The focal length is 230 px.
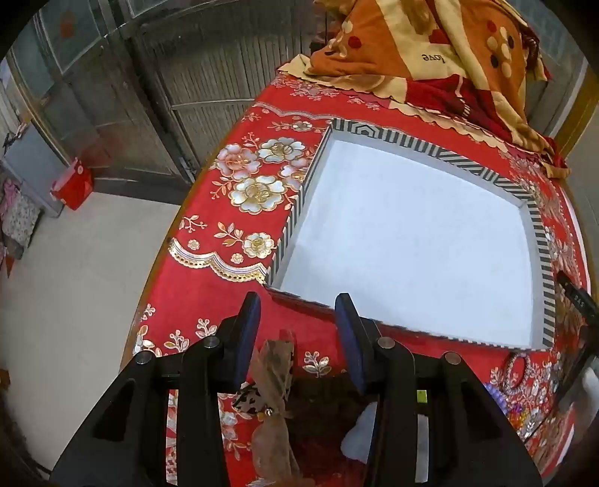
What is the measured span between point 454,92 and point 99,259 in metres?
1.943

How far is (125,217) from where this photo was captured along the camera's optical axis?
4.216 ft

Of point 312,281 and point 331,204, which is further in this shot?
point 331,204

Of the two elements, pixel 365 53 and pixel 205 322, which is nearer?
pixel 205 322

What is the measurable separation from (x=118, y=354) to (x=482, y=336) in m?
1.502

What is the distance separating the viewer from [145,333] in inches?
7.12

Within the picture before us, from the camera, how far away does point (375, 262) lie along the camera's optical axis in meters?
0.212

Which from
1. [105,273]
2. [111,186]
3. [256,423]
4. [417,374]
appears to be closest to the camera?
[417,374]

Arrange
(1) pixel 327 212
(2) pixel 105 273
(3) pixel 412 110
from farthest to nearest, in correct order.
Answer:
(2) pixel 105 273, (3) pixel 412 110, (1) pixel 327 212

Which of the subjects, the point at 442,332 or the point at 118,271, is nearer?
the point at 442,332

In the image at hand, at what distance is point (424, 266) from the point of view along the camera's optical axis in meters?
0.207

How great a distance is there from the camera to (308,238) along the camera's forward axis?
0.742ft

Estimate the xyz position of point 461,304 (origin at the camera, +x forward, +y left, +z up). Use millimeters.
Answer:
(186, -169, -61)

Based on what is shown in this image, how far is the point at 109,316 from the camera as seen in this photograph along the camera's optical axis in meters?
0.998

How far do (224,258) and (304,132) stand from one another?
210 millimetres

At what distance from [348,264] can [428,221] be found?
110mm

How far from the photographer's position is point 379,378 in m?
0.065

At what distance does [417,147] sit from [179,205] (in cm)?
135.4

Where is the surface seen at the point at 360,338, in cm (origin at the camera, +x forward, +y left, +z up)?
(8.2, -2.5, -3.6)

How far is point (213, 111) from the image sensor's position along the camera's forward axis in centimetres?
82.0

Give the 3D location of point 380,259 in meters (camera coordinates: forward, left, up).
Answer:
(0.213, -0.081, -0.014)

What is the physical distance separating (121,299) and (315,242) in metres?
1.371

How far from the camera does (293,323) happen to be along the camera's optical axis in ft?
0.636
